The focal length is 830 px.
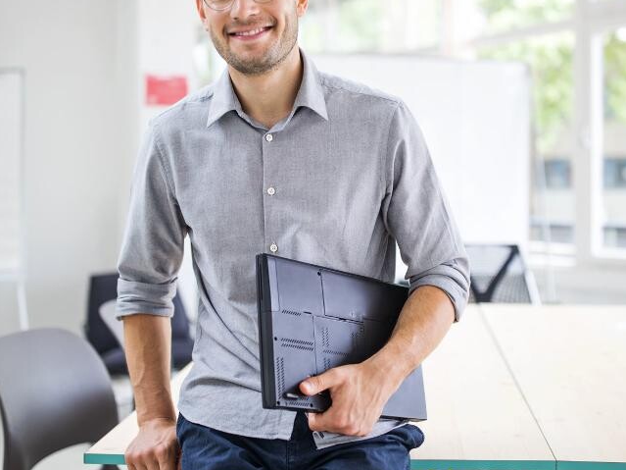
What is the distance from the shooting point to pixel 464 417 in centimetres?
203

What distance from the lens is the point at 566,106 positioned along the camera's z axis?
21.2 feet

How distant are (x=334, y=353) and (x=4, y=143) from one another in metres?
4.24

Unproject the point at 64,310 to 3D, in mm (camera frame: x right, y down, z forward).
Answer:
(-1716, 519, 5830)

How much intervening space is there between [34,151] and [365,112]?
4.68 meters

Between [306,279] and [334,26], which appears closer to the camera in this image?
[306,279]

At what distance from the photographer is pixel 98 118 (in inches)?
231

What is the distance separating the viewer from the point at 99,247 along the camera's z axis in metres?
5.89

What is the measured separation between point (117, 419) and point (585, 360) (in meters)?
1.47

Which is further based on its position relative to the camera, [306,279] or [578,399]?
[578,399]

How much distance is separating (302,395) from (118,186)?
482 cm

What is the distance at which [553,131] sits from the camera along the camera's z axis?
6.62 meters

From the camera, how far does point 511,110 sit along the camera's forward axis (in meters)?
5.75

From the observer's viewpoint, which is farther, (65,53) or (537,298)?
(65,53)

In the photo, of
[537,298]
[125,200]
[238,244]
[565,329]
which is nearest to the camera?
[238,244]

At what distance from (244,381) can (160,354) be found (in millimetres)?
227

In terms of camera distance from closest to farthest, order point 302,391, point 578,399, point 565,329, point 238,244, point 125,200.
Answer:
point 302,391 → point 238,244 → point 578,399 → point 565,329 → point 125,200

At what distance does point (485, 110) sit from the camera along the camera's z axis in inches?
223

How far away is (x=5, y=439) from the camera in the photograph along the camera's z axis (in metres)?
2.14

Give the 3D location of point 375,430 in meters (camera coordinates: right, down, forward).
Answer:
(0.10, 0.32, 1.40)

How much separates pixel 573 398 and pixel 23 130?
390 centimetres

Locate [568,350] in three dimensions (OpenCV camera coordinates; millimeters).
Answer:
(875, 395, 2842)

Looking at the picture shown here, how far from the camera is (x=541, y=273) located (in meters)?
6.60
